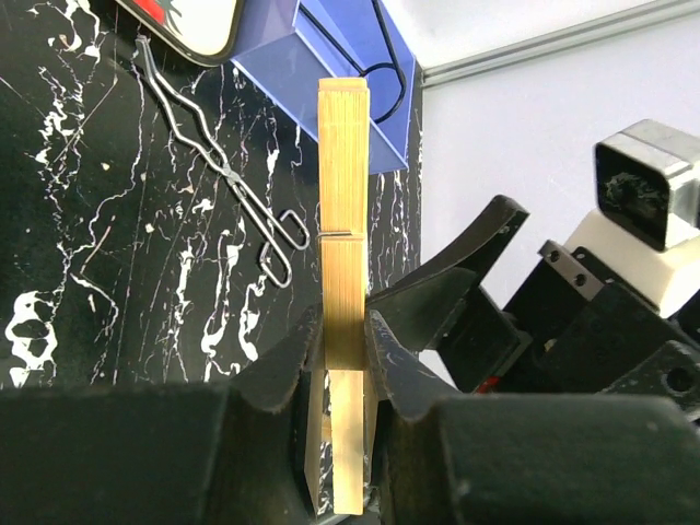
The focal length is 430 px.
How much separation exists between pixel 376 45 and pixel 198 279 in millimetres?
394

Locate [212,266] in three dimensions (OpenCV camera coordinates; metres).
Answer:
(-0.114, 0.000, 0.348)

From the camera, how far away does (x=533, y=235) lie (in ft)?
2.343

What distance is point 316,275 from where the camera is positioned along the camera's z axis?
1.550ft

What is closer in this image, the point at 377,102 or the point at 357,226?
the point at 357,226

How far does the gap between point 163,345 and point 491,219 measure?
0.239 m

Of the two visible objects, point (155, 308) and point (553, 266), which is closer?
point (553, 266)

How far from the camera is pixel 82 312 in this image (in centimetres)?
25.9

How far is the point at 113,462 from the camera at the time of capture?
3.0cm

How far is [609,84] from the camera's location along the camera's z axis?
0.691 m

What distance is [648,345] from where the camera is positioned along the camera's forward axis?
0.160 m

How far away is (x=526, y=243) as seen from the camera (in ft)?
2.353

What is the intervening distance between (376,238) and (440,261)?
0.373 metres

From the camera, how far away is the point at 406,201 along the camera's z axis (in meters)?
0.701

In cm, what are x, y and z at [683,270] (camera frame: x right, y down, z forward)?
(13.4, 0.2, 17.0)

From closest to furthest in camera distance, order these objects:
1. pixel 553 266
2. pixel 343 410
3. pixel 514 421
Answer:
pixel 514 421, pixel 343 410, pixel 553 266

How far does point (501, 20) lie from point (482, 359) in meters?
0.703

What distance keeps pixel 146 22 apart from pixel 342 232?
269 millimetres

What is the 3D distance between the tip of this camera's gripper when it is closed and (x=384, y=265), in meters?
0.470

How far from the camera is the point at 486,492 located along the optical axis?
0.036 meters

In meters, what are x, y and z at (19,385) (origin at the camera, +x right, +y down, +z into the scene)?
(-0.181, 0.065, 0.229)

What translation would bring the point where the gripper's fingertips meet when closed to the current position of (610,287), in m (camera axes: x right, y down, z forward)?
(0.110, -0.011, 0.027)

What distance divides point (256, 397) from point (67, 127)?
26.4cm

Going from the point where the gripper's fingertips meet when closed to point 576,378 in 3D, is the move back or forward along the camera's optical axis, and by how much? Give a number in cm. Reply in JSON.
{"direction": "forward", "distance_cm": 3.0}

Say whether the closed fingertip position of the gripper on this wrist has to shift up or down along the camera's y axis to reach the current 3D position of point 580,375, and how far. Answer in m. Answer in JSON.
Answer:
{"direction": "down", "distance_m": 0.027}

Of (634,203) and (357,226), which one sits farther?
(634,203)

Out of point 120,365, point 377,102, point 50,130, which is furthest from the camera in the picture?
point 377,102
